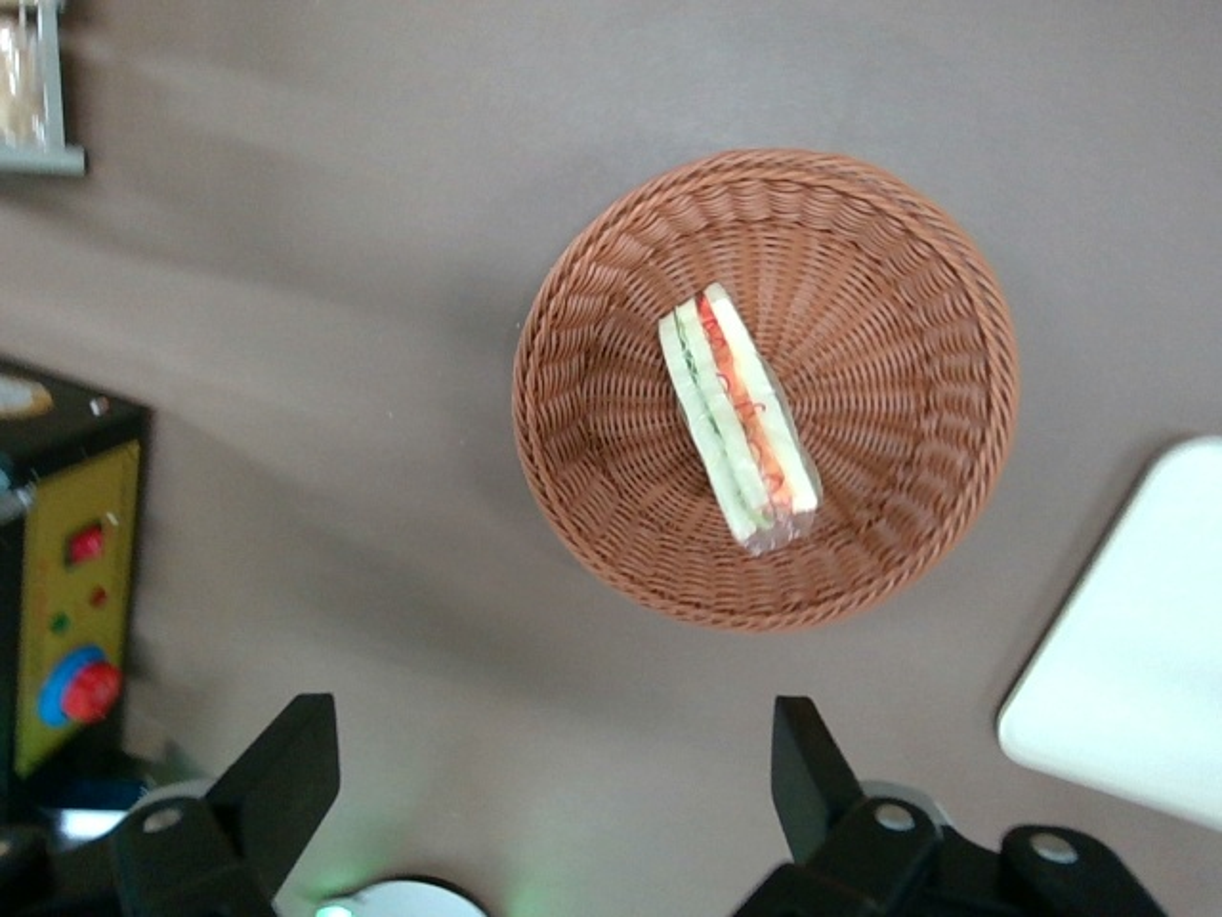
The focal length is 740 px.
> How wide is the basket from the gripper's point of view? I need it in cm. A rough figure will do.
~29 cm
> Hey, which is nearer the camera, the sandwich or the basket?
the sandwich
